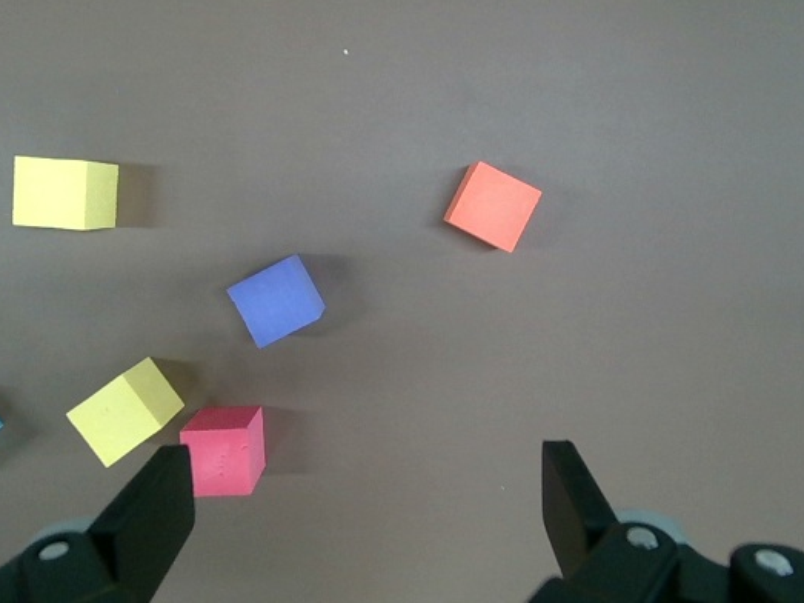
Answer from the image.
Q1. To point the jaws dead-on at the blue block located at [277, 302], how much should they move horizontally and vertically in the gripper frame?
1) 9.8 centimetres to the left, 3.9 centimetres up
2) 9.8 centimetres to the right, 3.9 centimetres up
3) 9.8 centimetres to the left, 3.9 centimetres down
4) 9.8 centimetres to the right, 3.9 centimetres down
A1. 3

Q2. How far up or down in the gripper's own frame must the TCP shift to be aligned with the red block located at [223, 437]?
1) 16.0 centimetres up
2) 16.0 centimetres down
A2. 2

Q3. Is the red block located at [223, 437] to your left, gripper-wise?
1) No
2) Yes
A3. 2

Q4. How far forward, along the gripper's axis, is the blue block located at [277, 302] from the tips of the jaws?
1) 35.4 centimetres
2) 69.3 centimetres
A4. 1

